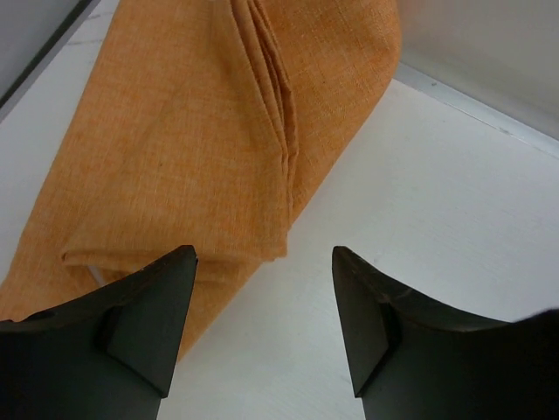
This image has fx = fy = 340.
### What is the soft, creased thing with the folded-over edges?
A piece of cloth

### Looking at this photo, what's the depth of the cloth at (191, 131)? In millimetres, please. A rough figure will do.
287 mm

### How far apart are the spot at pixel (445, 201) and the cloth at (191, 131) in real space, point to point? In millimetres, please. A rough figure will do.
231 mm

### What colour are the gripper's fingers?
The gripper's fingers are black.

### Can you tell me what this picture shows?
An orange cloth lies partly folded on a smooth white surface, with two black gripper fingers reaching in from the bottom of the view.

